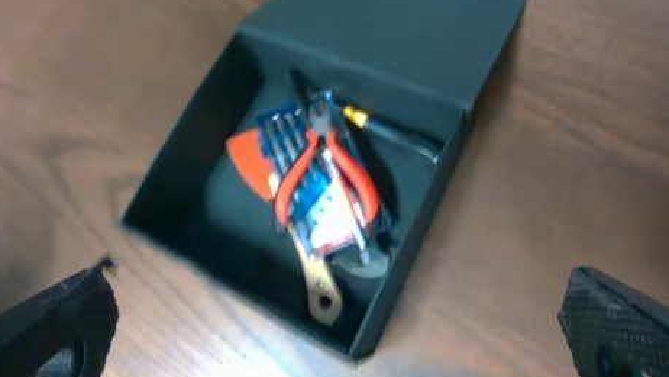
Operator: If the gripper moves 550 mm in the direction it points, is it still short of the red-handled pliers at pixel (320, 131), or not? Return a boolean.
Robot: False
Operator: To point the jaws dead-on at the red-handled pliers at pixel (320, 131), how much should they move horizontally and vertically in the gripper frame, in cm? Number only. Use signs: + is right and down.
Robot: -1.3, 7.8
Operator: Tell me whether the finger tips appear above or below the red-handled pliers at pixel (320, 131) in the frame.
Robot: Below
